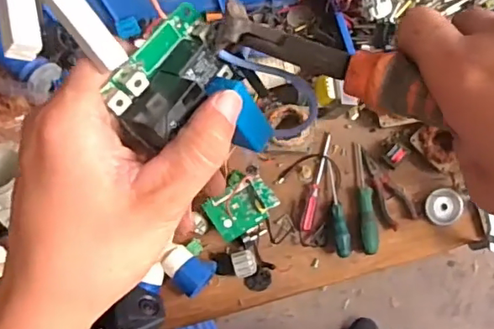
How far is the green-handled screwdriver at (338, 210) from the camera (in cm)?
87.5
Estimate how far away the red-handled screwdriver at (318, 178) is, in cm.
88.8
